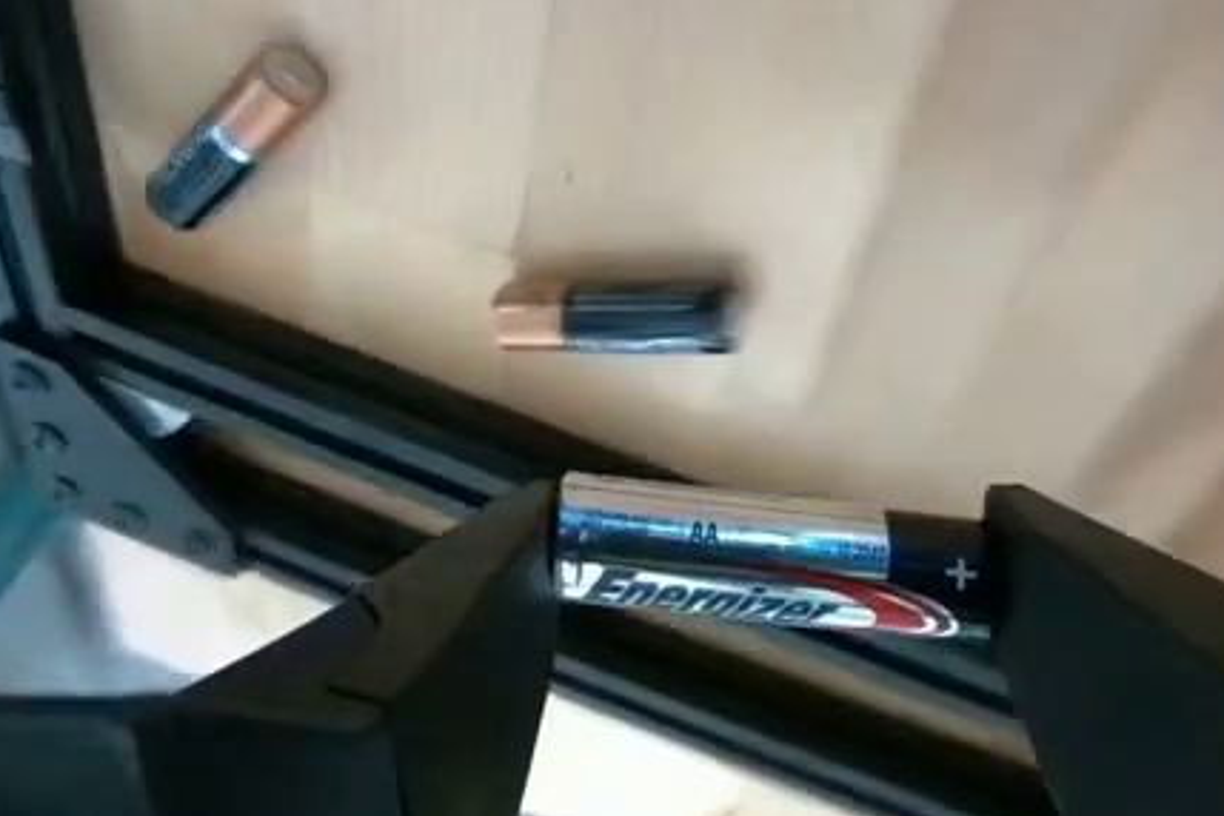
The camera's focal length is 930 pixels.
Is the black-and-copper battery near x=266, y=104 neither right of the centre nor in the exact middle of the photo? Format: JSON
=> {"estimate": "yes"}
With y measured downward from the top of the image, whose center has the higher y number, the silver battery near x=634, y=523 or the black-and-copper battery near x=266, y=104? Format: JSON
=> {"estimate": "the silver battery"}
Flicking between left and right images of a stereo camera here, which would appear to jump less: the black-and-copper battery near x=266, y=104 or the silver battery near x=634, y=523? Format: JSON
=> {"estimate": "the black-and-copper battery"}
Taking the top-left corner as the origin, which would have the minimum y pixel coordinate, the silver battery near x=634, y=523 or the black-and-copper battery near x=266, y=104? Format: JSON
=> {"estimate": "the black-and-copper battery"}
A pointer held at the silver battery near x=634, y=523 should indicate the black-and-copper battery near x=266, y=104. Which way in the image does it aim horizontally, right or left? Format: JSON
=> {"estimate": "left"}
